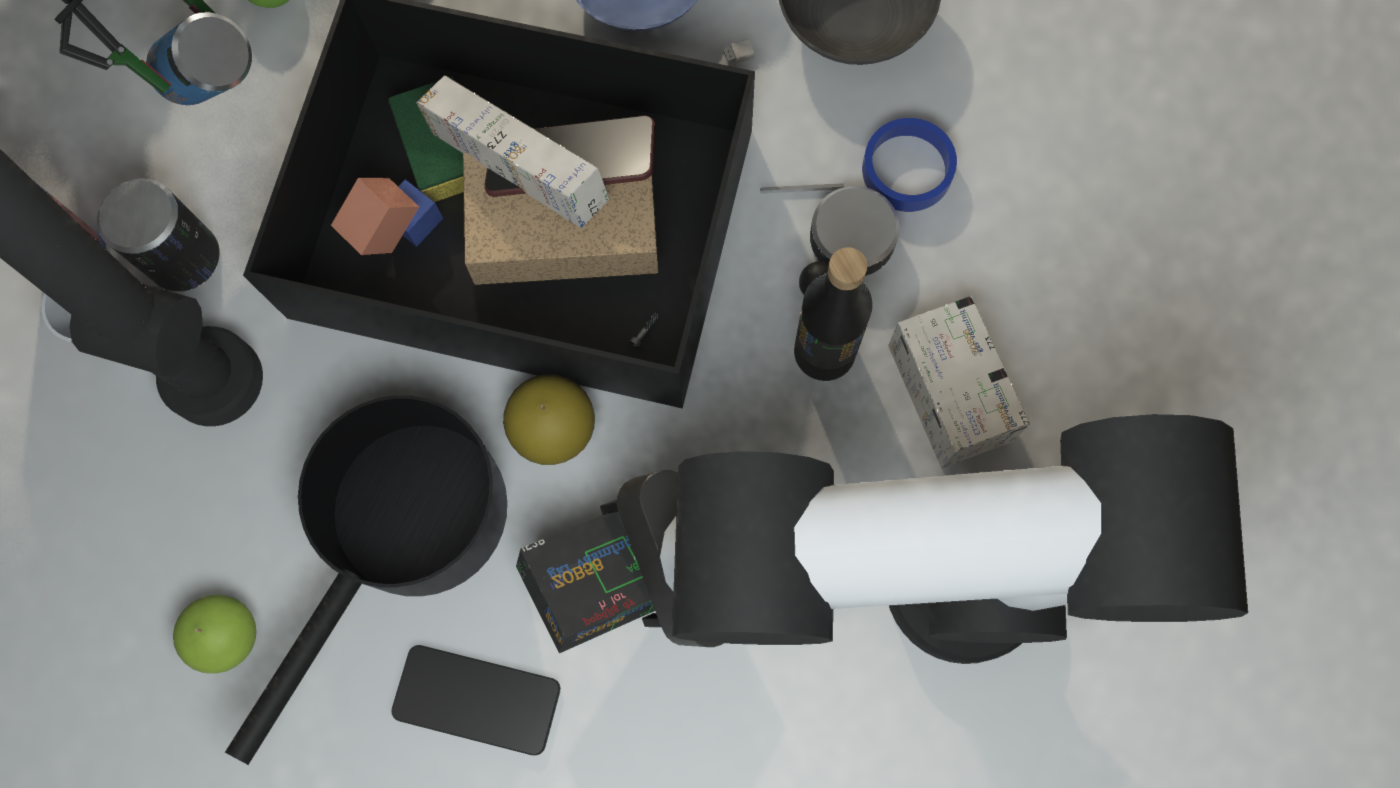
1. Tell me the distance from the viewpoint to the can at column 855, row 226. Use millimeters. Digits only.
1223
2. Estimate how far from the lens the phone at column 476, row 700 is. Use millimeters. Digits only.
1137
3. From the camera's point of view, is point column 477, row 544 or point column 266, row 183 farther away?
point column 266, row 183
4. How far does the camera sit from point column 23, row 534? Use millimeters. Digits only.
1191
